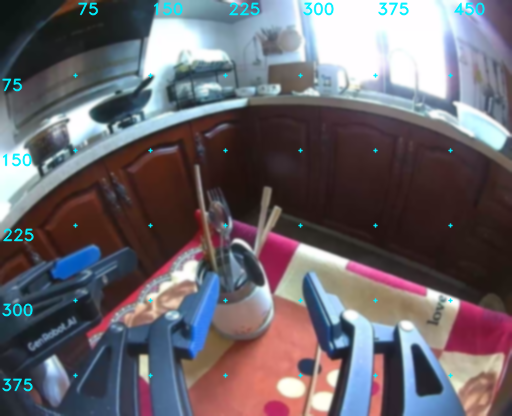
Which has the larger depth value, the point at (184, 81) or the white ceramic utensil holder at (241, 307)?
the point at (184, 81)
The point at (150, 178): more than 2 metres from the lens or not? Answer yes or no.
no
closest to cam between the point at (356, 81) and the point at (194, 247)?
the point at (194, 247)
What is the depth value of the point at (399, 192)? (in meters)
approximately 0.720 metres
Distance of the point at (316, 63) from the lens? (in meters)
approximately 0.998 metres
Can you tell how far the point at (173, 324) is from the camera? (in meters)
approximately 0.071 metres
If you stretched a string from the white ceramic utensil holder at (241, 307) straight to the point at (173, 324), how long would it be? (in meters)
approximately 0.162 metres
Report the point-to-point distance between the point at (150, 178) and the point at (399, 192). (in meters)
approximately 1.066 metres
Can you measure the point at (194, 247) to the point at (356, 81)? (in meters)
approximately 1.401 metres
